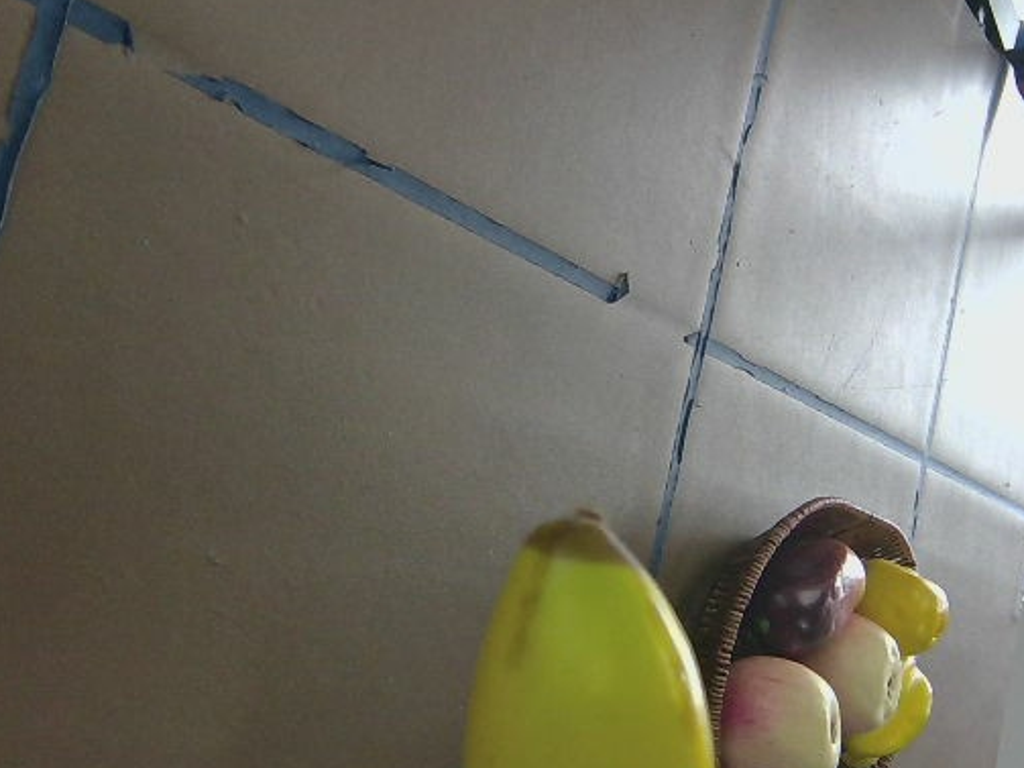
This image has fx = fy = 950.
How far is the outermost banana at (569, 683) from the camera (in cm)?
15.6
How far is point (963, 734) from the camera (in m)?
1.010
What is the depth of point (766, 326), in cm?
63.0
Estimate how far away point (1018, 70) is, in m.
1.035
